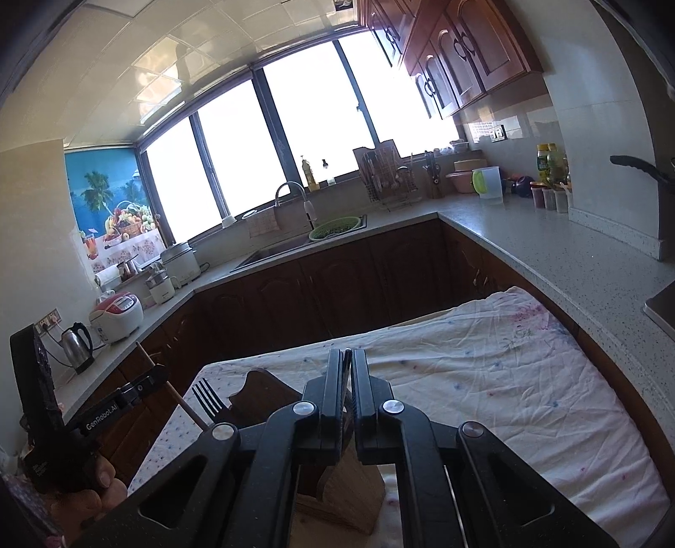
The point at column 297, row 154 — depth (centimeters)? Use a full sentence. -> The depth of the point at column 297, row 154 is 179.3 cm.
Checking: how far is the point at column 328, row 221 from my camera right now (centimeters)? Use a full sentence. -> The point at column 328, row 221 is at a depth of 168.3 cm.
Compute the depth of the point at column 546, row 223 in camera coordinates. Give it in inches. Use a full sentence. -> From the lens, the point at column 546, row 223 is about 22.9 in away.
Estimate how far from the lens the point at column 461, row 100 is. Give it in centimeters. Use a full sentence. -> The point at column 461, row 100 appears at a camera distance of 89.1 cm.
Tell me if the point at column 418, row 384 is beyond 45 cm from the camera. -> no
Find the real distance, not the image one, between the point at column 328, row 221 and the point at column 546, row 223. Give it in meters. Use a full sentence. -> The distance from the point at column 328, row 221 to the point at column 546, row 223 is 1.307 m.
